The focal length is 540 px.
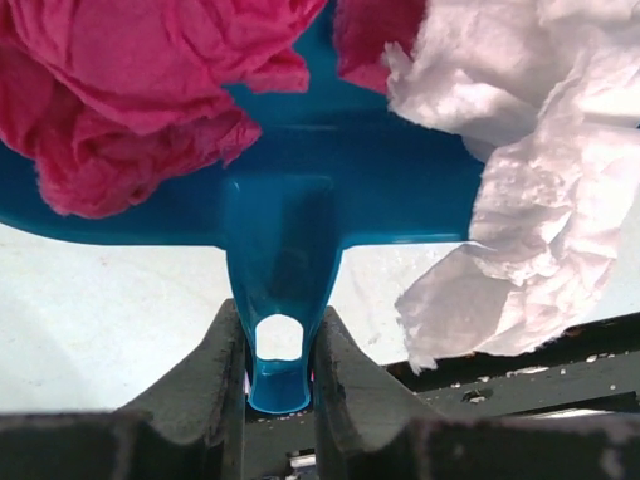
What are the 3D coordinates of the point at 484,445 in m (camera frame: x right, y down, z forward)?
(0.010, 0.013, 0.033)

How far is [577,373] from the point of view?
33.3cm

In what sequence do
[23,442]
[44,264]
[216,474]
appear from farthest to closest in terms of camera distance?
[44,264] → [216,474] → [23,442]

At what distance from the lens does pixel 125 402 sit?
0.335 m

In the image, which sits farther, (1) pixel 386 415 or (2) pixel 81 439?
(1) pixel 386 415

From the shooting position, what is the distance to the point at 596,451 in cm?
3.4

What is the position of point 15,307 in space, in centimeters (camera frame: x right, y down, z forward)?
(-16.7, 3.7, 28.6)

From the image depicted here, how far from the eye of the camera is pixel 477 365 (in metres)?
0.329

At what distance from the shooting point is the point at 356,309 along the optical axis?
0.298 metres

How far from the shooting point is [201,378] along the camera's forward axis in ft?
0.291

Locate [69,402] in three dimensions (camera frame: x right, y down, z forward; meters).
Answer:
(-0.160, 0.104, 0.334)

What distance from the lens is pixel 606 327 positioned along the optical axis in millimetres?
316

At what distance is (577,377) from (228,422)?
1.056ft

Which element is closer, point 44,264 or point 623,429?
point 623,429

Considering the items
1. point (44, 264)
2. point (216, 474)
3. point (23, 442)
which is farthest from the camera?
point (44, 264)

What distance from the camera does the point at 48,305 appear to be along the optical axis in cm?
28.6

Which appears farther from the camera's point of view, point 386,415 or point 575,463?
point 386,415

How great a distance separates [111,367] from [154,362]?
2.7cm

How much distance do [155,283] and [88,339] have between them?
62mm

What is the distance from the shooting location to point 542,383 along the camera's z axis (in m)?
0.338

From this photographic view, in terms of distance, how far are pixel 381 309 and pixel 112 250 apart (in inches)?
5.72

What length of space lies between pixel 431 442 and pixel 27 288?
29.4 centimetres

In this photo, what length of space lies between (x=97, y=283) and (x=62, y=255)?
0.023 meters
